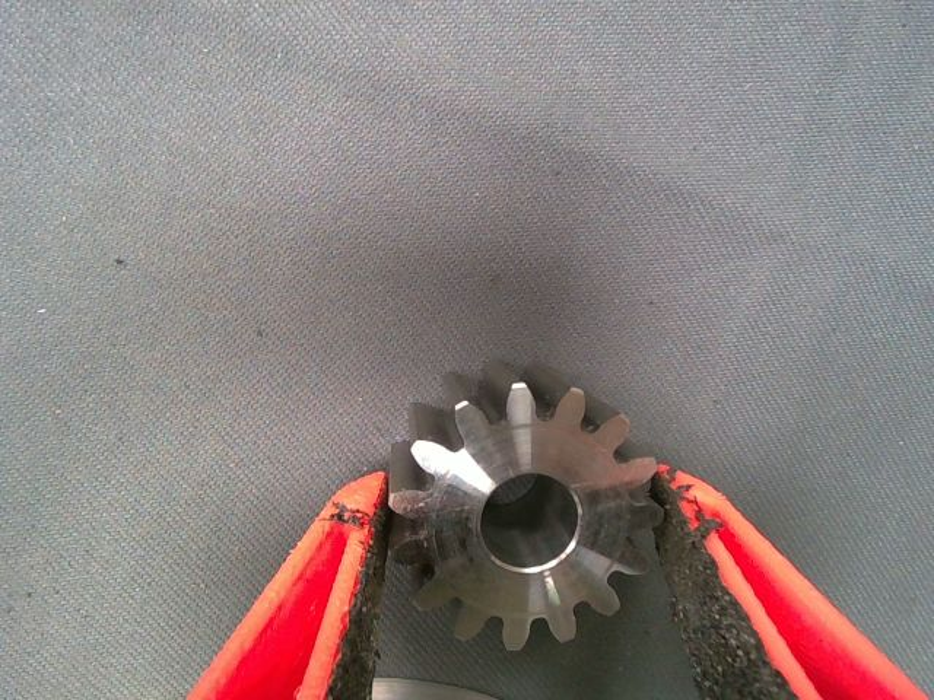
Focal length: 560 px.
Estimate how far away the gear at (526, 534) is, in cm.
8.8
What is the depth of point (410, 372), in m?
0.098
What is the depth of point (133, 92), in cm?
8.8
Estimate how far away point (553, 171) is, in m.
0.097
